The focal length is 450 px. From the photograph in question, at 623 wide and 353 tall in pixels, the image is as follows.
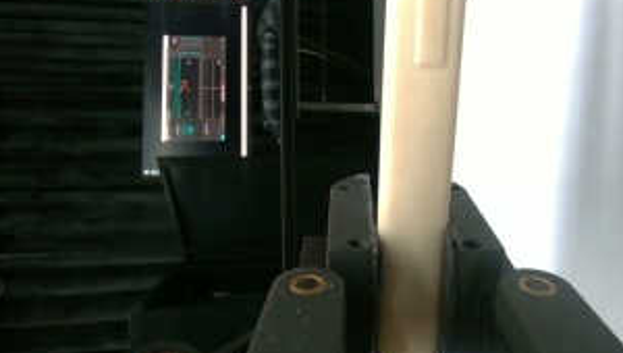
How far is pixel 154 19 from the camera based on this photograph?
1.673 m

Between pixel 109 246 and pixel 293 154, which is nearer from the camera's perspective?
pixel 293 154

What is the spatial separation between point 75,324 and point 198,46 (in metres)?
1.299

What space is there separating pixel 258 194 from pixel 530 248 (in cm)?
136.9

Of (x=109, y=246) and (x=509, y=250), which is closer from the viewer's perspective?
(x=509, y=250)

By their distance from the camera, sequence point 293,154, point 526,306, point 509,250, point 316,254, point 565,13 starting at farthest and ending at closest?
point 293,154 → point 509,250 → point 565,13 → point 316,254 → point 526,306

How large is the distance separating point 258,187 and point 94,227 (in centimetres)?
88.9

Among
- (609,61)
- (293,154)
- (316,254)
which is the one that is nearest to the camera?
(316,254)

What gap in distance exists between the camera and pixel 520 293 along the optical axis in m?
0.068

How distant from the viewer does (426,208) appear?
3.08 inches

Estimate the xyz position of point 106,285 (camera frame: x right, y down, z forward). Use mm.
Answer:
(-871, 469, 2013)

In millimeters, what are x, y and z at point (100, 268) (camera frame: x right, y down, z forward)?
(-896, 397, 2013)

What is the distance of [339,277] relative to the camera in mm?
74

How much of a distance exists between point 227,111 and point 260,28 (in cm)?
38.3

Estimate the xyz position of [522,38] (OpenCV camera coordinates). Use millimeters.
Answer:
(118, -77, 242)

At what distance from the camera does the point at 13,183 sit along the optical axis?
1999mm

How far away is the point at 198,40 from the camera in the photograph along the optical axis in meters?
1.673

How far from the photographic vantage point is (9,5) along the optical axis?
1989mm

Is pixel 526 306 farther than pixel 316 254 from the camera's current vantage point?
No

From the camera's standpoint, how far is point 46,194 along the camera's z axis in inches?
78.92

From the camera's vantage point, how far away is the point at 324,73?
6.177 ft

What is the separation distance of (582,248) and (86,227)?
2.120 metres

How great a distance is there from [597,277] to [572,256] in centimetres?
1.7
